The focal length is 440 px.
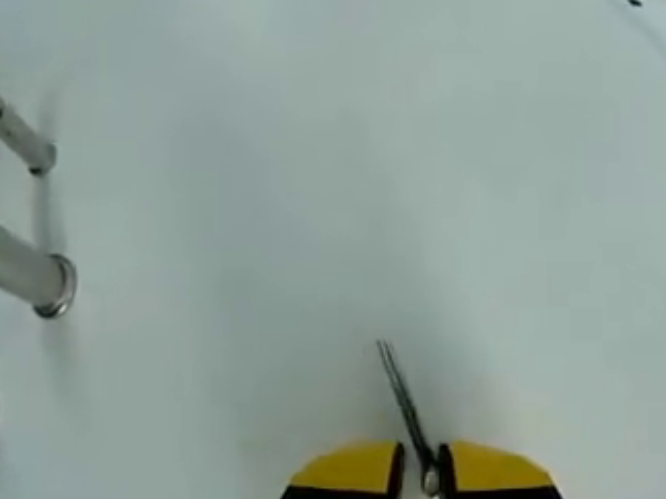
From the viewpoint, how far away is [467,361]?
12.6 centimetres

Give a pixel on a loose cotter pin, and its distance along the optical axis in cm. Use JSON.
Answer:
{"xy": [403, 407], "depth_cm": 12.3}

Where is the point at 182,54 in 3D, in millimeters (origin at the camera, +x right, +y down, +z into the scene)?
(-77, -94, 192)

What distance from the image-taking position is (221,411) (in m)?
0.129

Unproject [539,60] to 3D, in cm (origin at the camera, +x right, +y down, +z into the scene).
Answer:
(9.0, -8.6, 16.8)

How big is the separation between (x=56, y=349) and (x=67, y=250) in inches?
1.60

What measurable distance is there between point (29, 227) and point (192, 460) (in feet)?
0.420

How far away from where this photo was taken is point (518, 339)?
0.126 meters

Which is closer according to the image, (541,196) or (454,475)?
(454,475)

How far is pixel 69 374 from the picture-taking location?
0.139 m

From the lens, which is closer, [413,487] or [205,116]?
[413,487]

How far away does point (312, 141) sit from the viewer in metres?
0.162

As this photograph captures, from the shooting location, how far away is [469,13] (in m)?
0.183

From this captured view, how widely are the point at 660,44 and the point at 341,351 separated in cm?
22.8

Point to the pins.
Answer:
(1, 258)

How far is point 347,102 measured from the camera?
0.167 metres

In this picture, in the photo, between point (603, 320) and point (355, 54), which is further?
point (355, 54)

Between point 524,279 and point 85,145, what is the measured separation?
0.195 m

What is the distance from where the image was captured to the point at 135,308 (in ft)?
0.477
